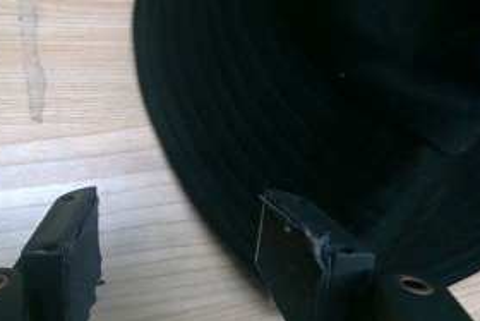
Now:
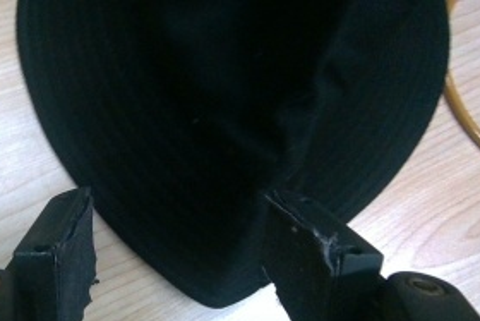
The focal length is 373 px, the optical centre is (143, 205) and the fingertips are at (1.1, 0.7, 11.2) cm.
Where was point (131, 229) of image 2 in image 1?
[218, 204]
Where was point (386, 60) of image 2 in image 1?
out of view
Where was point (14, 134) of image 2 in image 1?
[110, 83]
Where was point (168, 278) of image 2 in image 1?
[252, 270]
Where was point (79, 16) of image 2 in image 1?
out of view
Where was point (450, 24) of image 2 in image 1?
out of view
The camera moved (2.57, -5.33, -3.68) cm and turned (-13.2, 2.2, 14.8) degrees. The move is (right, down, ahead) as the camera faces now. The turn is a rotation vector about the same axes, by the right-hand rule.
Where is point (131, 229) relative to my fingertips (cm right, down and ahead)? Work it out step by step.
In image 1: (218, 204)
Lens distortion: small
Without the rotation = (218, 204) rotated by (13.2, -2.2, -14.8) degrees = (191, 100)
Parallax in y = 100 - 229 = -129 px
Pixels from centre = 100 - 205 = -105 px
Depth = (focal length * move down - pixels from centre * move ahead) / parallax = (373 * (-5.33) - (-105) * (-3.68)) / (-129) = (-1988.09 - 386.4) / (-129) = -2374.49 / (-129) = 18.4 cm
Right of the camera = (x - centre x) * depth / focal length = (131 - 143) * 18.4 / 373 = -0.6 cm
Down from the camera = (y - centre y) * depth / focal length = (229 - 205) * 18.4 / 373 = 1.2 cm
From the fingertips = (right, down, depth) - fingertips = (-0.6, 1.2, 18.4) - (1.1, 0.7, 11.2) = (-1.7, 0.5, 7.2) cm
Between the fingers? no
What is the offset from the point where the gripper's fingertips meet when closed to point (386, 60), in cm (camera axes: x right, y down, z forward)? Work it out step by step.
In image 1: out of view, so can't triangulate
Depth by eye: about 21.2 cm
Right of the camera: about 14.0 cm
Down from the camera: about -8.3 cm
From the fingertips = (right, down, depth) - fingertips = (14.0, -8.3, 21.2) - (1.1, 0.7, 11.2) = (12.9, -9.0, 10.0) cm
Between the fingers? no
